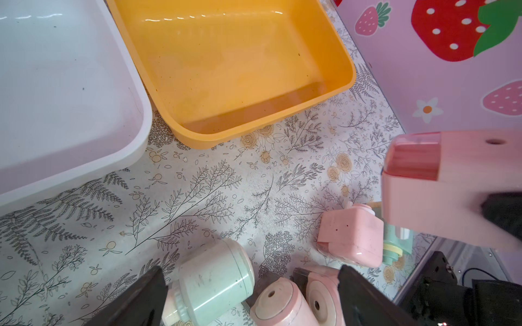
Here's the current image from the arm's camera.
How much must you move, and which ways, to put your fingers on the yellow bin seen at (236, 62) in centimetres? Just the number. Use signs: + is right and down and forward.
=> (-3.3, -9.7, 30.5)
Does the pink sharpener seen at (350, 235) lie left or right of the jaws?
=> right
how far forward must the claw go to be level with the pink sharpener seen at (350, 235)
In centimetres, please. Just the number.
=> 11.3
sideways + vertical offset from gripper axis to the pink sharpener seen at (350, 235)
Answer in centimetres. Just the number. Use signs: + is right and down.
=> (12.6, 9.5)
